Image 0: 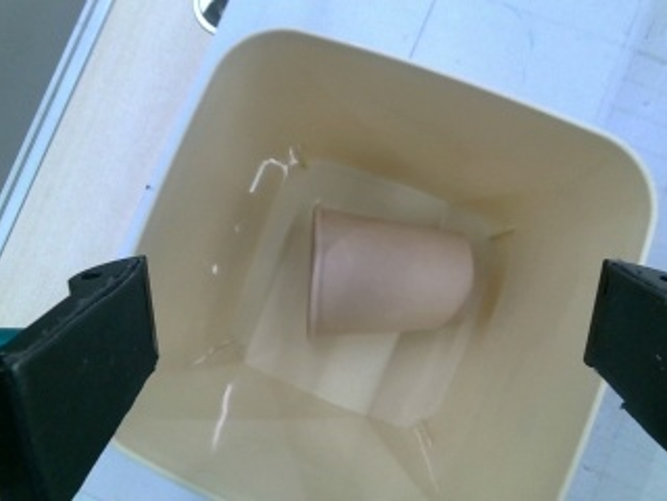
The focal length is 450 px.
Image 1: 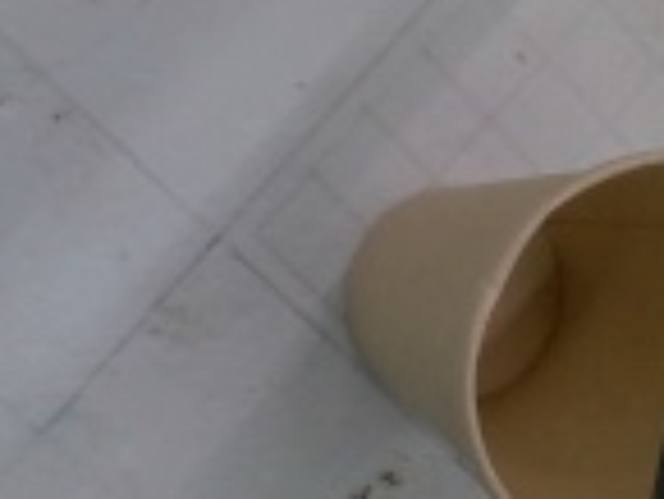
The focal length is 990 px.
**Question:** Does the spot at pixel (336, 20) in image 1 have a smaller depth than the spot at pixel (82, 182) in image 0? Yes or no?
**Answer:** yes

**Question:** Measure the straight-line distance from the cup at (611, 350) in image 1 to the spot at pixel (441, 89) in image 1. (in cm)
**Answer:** approx. 7 centimeters

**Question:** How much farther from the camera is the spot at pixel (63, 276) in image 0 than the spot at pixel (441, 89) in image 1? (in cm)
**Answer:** 7 centimeters

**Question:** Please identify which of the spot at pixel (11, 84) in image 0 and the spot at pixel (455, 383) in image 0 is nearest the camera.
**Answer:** the spot at pixel (455, 383) in image 0

